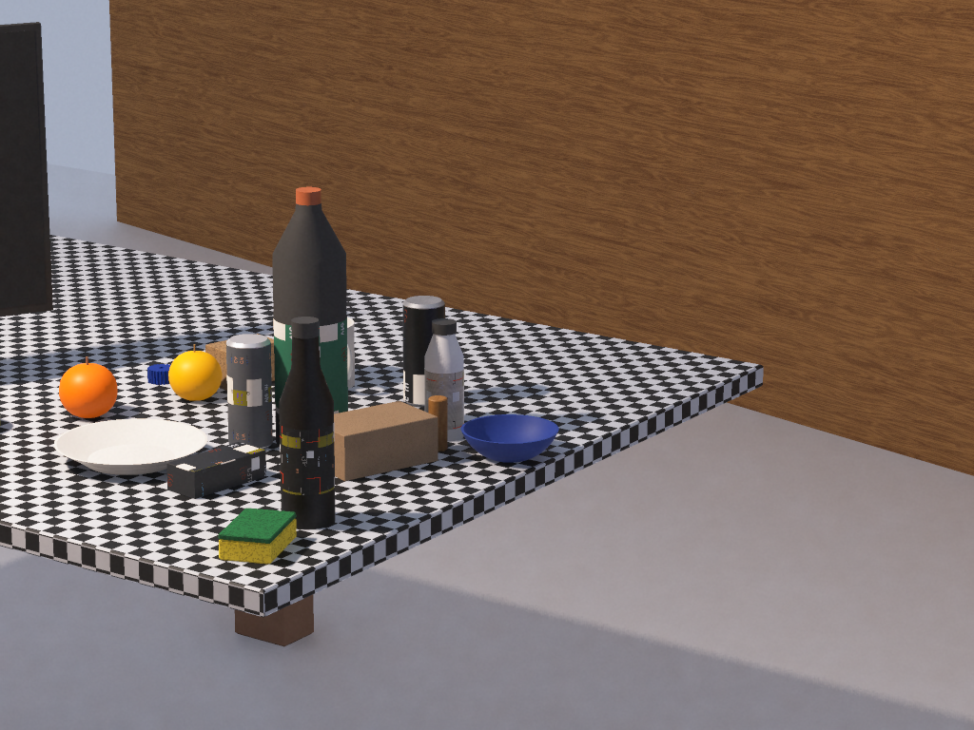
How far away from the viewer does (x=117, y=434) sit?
3.357m

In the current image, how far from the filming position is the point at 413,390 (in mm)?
3505

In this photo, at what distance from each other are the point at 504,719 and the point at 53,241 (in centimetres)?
120.7

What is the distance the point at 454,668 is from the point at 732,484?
123.4 centimetres

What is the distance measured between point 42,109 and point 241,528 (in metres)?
0.790

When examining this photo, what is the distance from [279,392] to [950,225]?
10.147 ft

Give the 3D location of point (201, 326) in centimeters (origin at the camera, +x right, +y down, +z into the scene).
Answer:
(-39.9, -5.4, 388.3)

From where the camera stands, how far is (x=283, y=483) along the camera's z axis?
3.064 metres

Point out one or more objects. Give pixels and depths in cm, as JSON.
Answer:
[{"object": "bottle", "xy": [311, 294], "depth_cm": 328.2}, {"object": "sponge", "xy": [257, 535], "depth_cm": 295.7}]

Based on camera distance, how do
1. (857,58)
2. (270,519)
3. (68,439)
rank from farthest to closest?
(857,58)
(68,439)
(270,519)

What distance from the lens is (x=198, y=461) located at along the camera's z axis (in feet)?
10.464

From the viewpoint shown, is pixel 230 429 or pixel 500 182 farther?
pixel 500 182

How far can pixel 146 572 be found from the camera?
297.4 cm

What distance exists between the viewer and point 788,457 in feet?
20.811

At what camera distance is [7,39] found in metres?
3.469

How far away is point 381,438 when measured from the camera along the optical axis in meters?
3.243

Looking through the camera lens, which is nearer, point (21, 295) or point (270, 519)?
point (270, 519)

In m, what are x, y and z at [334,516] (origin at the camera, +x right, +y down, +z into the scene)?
(-0.169, 0.168, 3.085)
